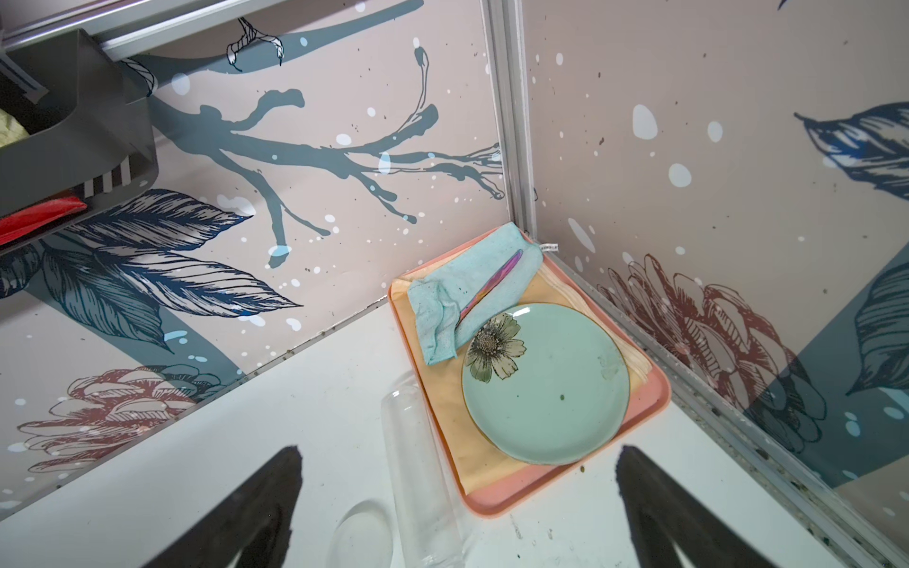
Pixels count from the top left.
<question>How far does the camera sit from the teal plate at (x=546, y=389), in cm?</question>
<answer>39.2 cm</answer>
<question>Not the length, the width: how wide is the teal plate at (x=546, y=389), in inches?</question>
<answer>7.6 in</answer>
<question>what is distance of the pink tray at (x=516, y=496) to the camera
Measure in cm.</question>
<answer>33.6 cm</answer>
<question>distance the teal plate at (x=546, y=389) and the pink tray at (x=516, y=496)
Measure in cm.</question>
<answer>11.4 cm</answer>
